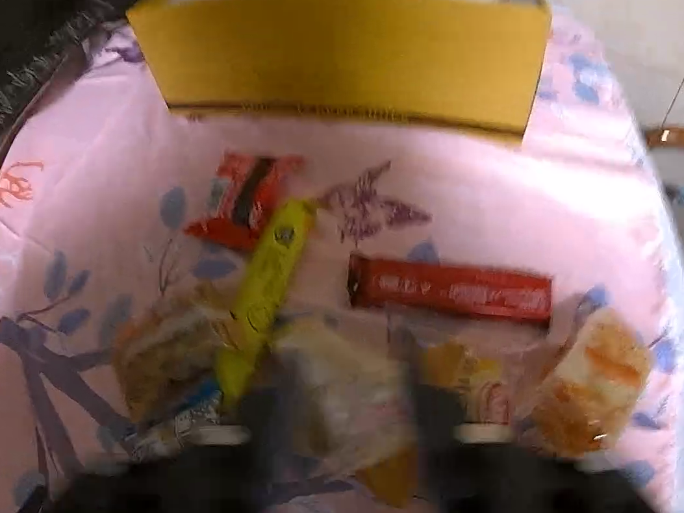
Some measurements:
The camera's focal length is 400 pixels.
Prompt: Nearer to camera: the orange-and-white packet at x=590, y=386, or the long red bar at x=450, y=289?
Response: The orange-and-white packet is the nearer one.

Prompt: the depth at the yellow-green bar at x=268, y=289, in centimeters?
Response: 22 cm or so.

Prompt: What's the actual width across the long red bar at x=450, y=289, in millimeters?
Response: About 30 mm across.

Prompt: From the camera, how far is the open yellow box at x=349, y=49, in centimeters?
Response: It's about 25 cm away.

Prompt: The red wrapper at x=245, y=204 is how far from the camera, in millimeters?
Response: I'd say 252 mm.

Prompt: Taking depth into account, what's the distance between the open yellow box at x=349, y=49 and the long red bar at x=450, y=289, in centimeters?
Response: Estimated: 18 cm.

